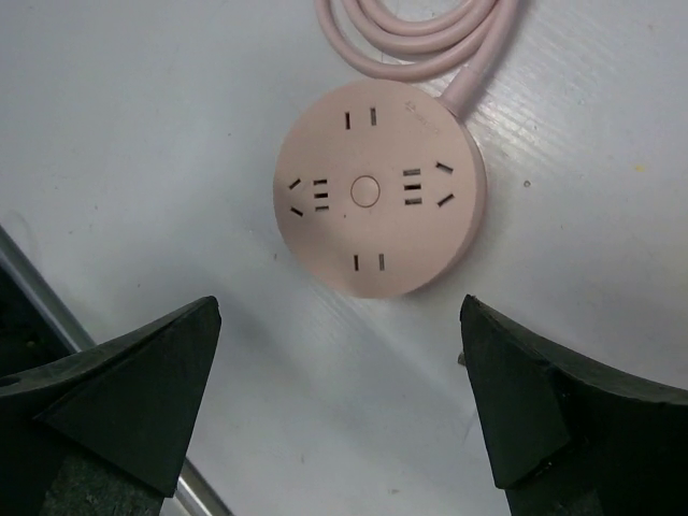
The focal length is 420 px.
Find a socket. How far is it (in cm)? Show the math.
Position in the image: (381, 183)
Opposite edges: (302, 115), (451, 264)
Size in pixels = √((451 − 302)² + (264 − 115)²) = 211 px
Real size ≈ 10.1 cm
Distance = focal length × real size / size in pixels = 420 × 10.1 / 211 = 20.1 cm
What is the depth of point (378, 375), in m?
0.23
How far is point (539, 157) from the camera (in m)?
0.19
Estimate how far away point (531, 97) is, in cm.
18.8
